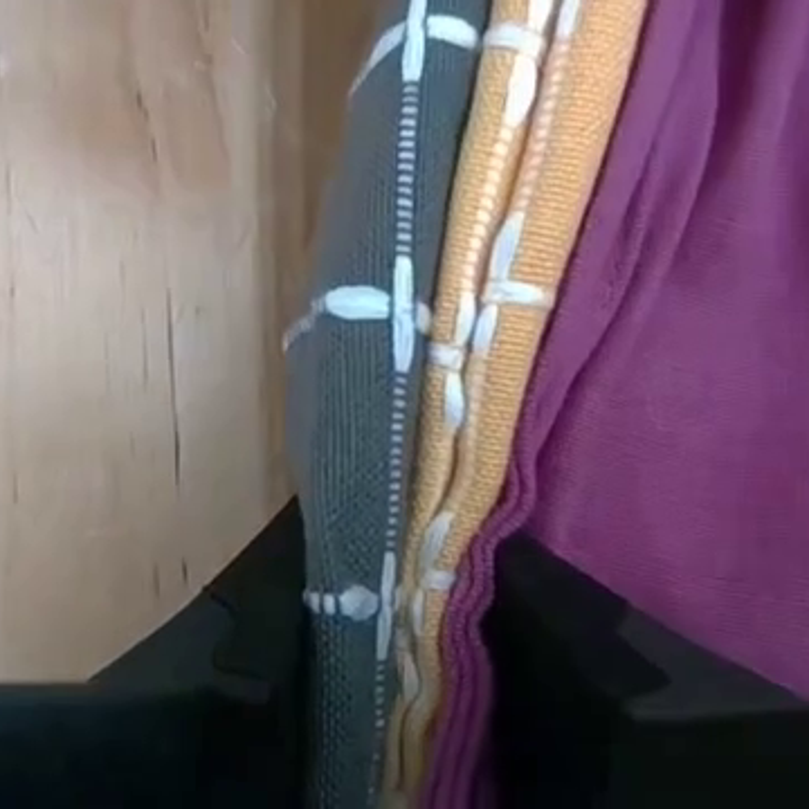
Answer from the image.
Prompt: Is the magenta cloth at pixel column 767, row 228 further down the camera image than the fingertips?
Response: No.

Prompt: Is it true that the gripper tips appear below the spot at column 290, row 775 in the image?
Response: No.

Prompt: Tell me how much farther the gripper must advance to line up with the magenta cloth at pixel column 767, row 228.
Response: 4.3 cm.

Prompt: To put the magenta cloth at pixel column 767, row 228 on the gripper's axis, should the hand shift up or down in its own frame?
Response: It's up.

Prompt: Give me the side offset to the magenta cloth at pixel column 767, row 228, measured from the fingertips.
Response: 7.3 cm to the right, roughly.

